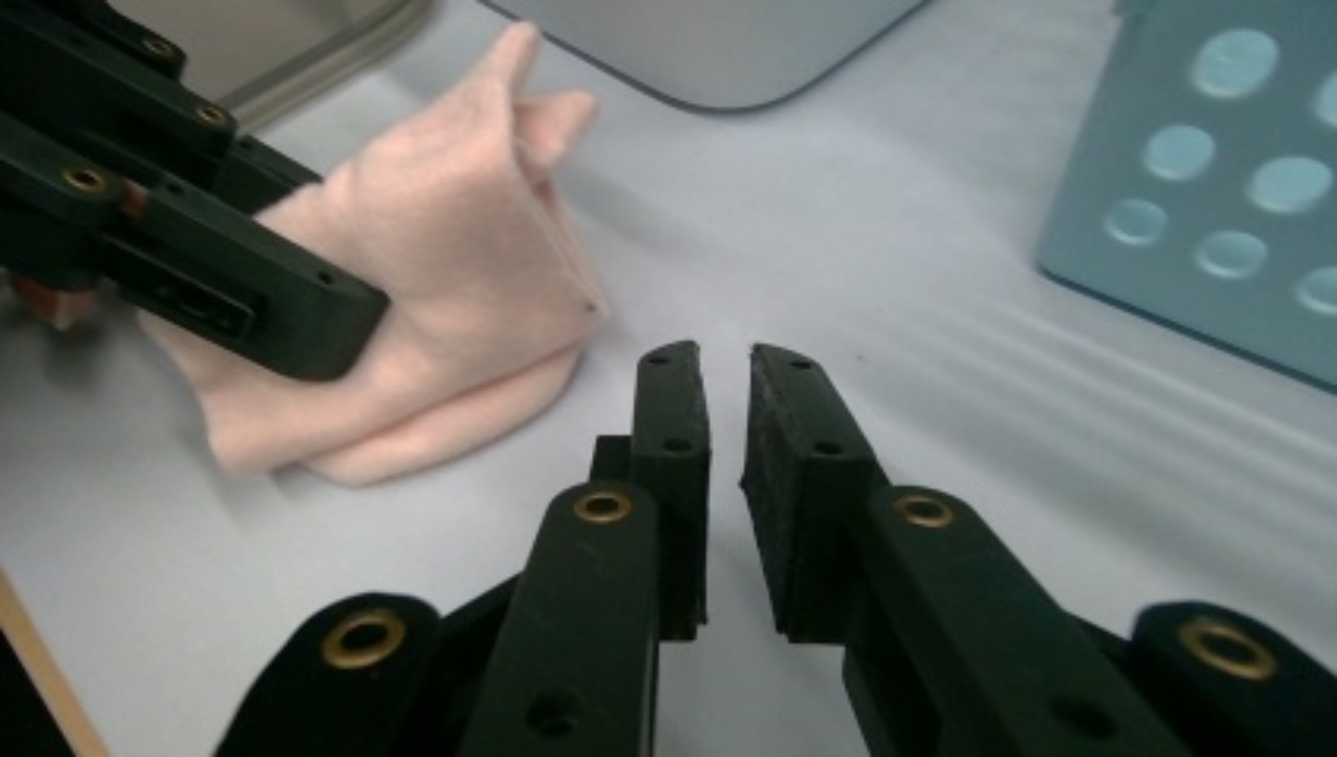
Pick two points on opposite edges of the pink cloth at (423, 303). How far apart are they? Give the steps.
Real size ≈ 5.6 cm
Endpoints: (330, 178), (513, 423)
Size in the image = √((513 − 330)² + (423 − 178)²) = 306 px
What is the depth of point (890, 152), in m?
0.171
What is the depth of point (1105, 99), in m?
0.109
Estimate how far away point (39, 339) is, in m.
0.174
